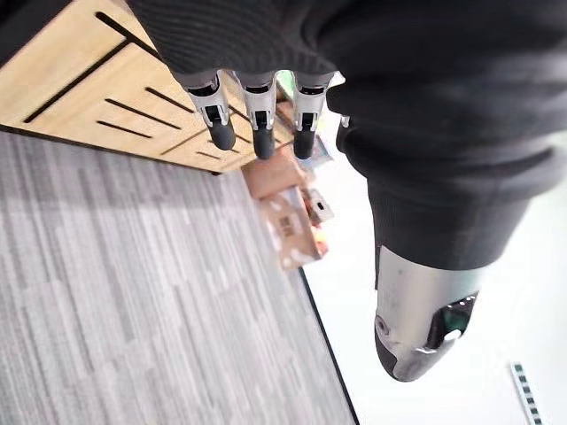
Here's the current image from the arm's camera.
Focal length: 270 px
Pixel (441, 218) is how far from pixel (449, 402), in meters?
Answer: 2.24
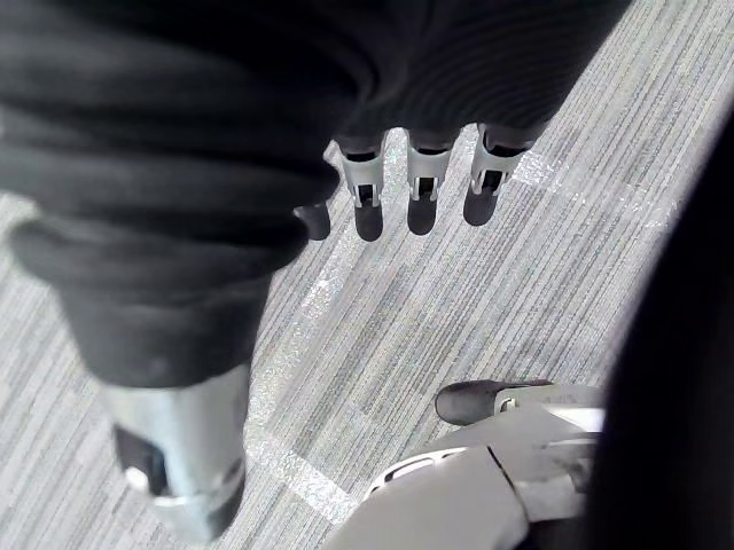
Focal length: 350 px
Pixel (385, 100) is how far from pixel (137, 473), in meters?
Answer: 0.09
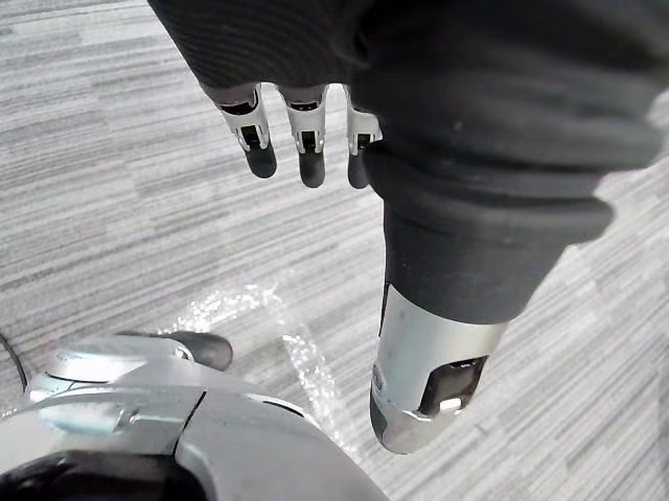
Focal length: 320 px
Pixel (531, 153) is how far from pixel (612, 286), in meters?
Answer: 1.17
